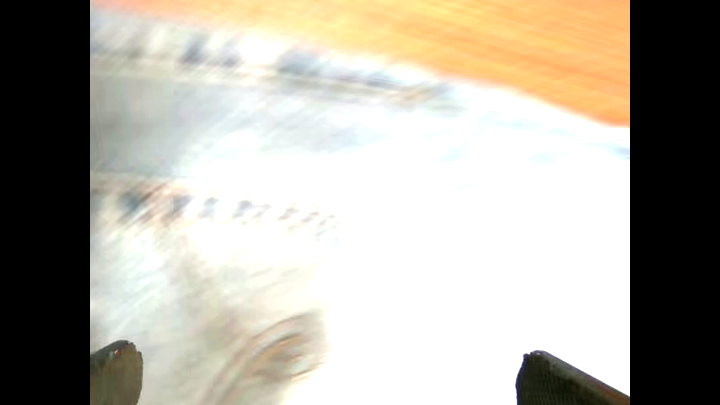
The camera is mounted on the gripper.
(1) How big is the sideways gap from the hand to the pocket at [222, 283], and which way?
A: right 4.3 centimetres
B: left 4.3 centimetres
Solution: B: left 4.3 centimetres
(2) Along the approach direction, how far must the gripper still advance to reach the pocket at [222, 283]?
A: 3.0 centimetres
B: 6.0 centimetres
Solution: B: 6.0 centimetres
